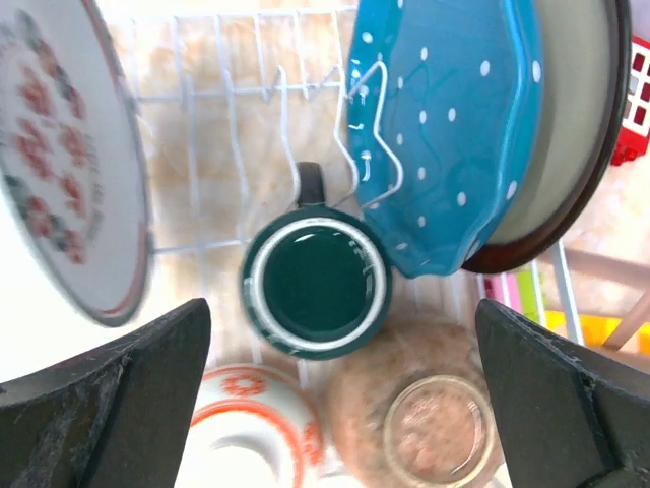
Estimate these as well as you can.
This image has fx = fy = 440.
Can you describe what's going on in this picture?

A gripper is held over a wire dish rack with plates standing upright and several upside-down cups and dishes in it.

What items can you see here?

Wire rack, plates, dark green mug, other upturned dishes, gripper fingers

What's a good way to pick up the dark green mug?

Gently, by its handle or sides

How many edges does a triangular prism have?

A triangular prism has nine edges.

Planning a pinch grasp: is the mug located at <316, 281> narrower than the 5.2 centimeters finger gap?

Nope

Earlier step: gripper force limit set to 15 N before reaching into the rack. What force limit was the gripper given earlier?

15 N

